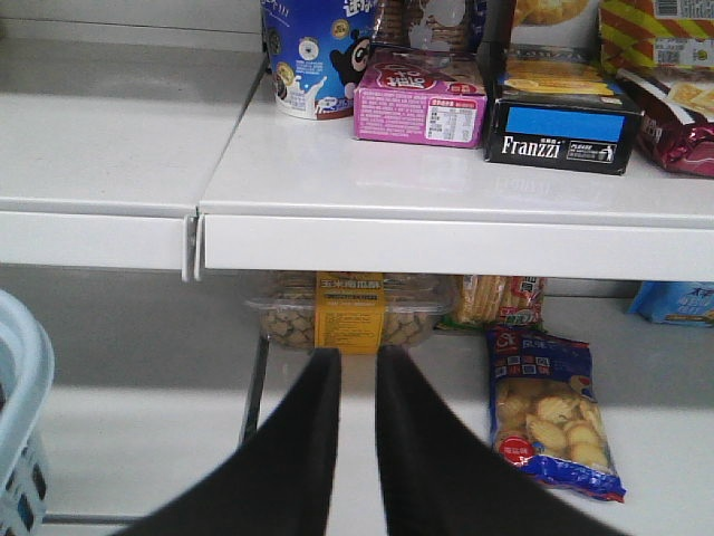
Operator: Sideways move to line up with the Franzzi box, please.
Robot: Right: 0.121m.
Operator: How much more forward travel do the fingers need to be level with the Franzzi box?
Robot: 0.235m.
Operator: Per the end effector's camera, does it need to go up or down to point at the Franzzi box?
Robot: Up.
